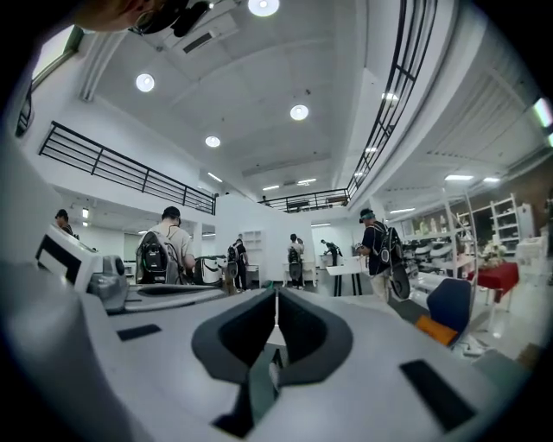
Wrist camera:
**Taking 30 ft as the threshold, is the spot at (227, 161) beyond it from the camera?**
Nope

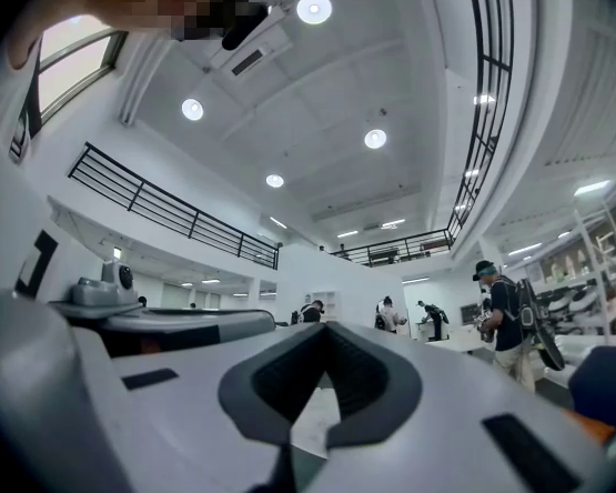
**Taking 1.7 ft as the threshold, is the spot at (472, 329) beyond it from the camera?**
Yep

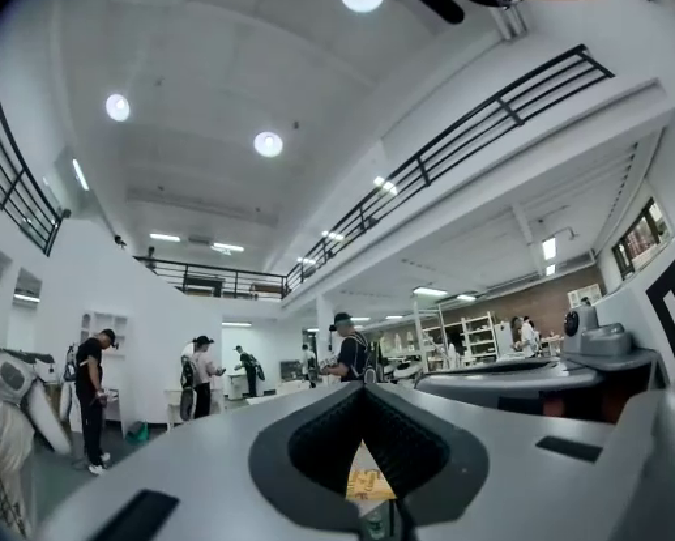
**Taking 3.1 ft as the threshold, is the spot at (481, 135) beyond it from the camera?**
Yep

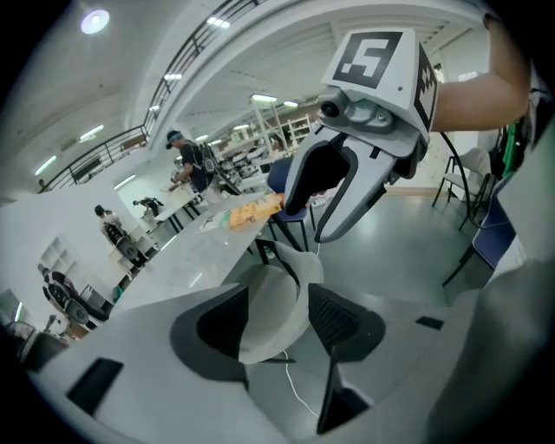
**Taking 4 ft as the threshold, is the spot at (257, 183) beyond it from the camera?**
Yep

